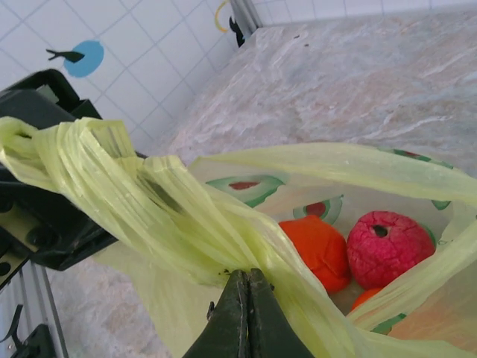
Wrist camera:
> in this photo, which way does the red fruit near (386, 244) have to slide to end up at the plastic bag near (182, 231): right or left?
Left
> Does sliding the plastic bag near (182, 231) across to the red fruit near (386, 244) bring it closer to the camera or take it farther from the camera?
Farther
> Does the red fruit near (386, 244) have a width larger than 12 centimetres? Return a boolean.
False
